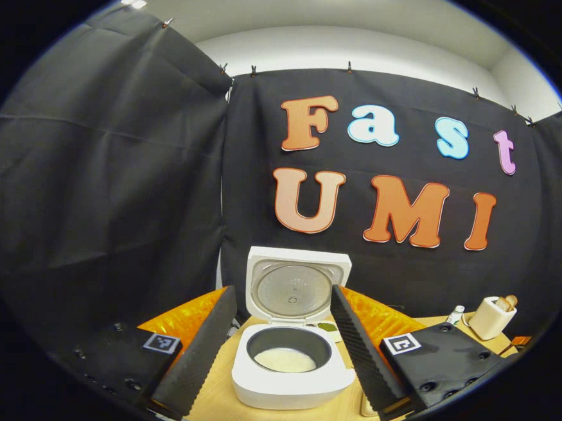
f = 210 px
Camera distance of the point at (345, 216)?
Maybe 80.1 centimeters.

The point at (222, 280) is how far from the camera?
I'd say 102.7 centimeters.

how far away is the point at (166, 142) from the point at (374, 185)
79.8 centimeters or so.

